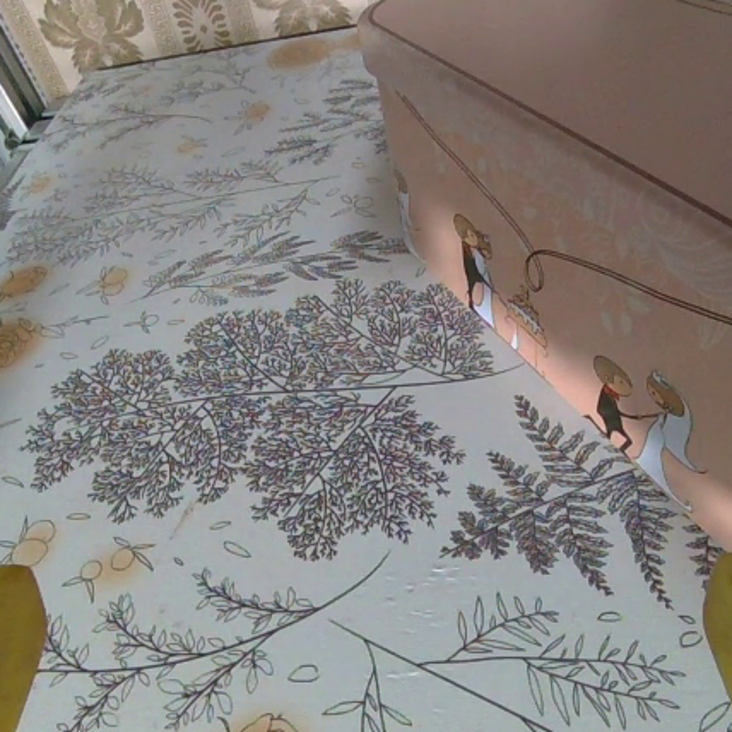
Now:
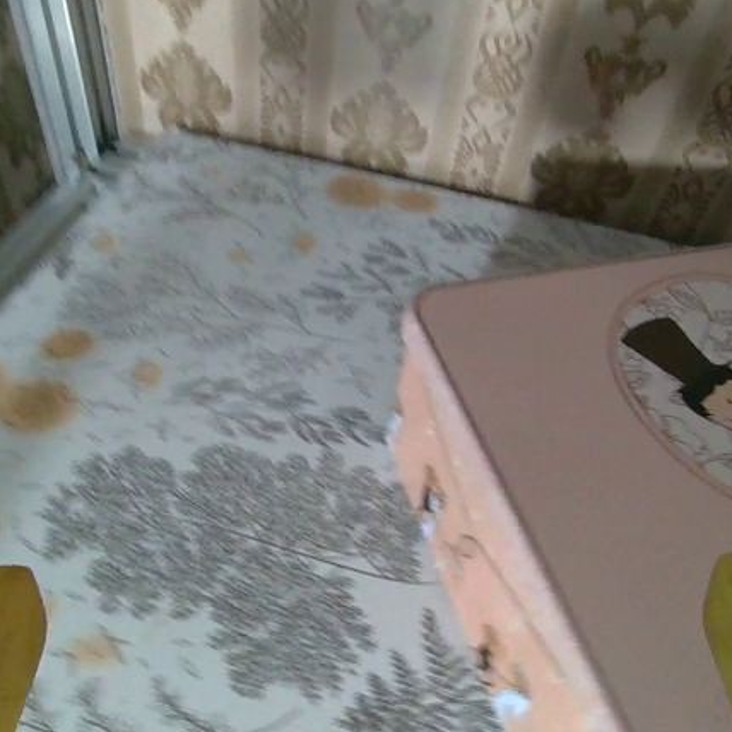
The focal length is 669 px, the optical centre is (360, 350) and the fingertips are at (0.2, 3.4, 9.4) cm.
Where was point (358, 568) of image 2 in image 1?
[414, 382]
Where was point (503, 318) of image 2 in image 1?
out of view
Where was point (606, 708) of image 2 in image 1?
out of view
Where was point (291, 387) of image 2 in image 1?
[281, 237]
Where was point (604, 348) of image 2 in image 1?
out of view
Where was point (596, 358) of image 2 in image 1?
out of view
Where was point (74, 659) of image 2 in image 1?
[92, 583]
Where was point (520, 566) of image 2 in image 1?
[605, 202]
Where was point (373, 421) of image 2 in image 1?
[386, 236]
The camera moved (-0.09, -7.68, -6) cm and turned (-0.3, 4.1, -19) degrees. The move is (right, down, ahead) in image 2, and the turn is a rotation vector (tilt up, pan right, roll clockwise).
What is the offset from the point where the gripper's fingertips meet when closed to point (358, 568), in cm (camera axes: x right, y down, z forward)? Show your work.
Match in image 1: (414, 382)
Lens distortion: small
With the camera's turn undone = (414, 382) rotated by (0.3, -4.1, 19) degrees = (354, 386)
Disparity in y = 386 - 568 = -182 px
Pixels from centre = 386 - 350 = 36 px
Depth = (focal length * move down - pixels from centre * move ahead) / disparity = (669 * (-7.68) - 36 * (-6)) / (-182) = (-5137.92 - (-216)) / (-182) = -4921.92 / (-182) = 27.0 cm
Right of the camera = (x - centre x) * depth / focal length = (358 - 360) * 27.0 / 669 = -0.1 cm
Down from the camera = (y - centre y) * depth / focal length = (568 - 350) * 27.0 / 669 = 8.8 cm
From the fingertips = (right, down, depth) - fingertips = (-0.1, 8.8, 27.0) - (0.2, 3.4, 9.4) = (-0.3, 5.4, 17.6) cm
If I closed now, would that point be between the fingertips? no
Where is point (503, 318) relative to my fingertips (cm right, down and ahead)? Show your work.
Match in image 1: out of view, so can't triangulate
Estimated depth ~ 25.2 cm
Right of the camera = (x - centre x) * depth / focal length = (503 - 360) * 25.2 / 669 = 5.4 cm
Down from the camera = (y - centre y) * depth / focal length = (318 - 350) * 25.2 / 669 = -1.2 cm
From the fingertips = (right, down, depth) - fingertips = (5.4, -1.2, 25.2) - (0.2, 3.4, 9.4) = (5.2, -4.6, 15.8) cm
If I closed now, would that point be between the fingertips? no
